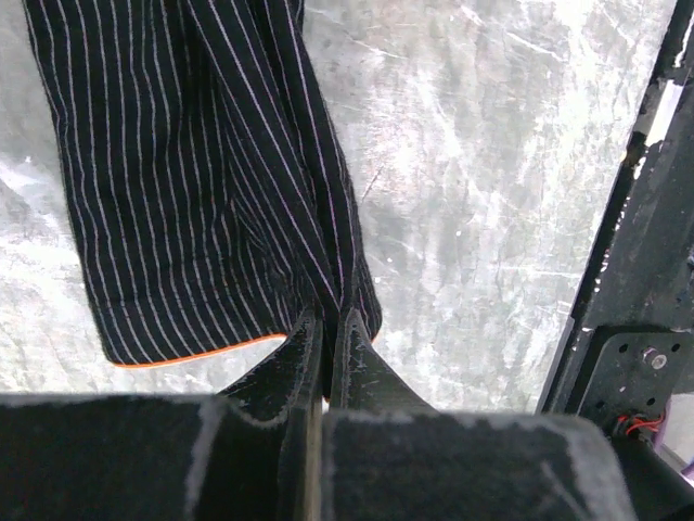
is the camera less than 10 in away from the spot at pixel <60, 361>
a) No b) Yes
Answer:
b
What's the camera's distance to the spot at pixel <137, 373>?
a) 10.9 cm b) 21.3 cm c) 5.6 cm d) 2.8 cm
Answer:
b
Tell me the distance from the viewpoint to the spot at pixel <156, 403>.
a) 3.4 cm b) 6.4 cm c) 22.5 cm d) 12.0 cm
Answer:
a
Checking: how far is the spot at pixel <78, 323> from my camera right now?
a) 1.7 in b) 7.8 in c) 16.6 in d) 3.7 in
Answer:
b
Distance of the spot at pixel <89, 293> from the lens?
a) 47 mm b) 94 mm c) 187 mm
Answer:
c
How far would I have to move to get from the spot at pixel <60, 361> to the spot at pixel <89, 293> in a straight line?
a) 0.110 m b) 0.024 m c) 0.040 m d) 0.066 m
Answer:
c
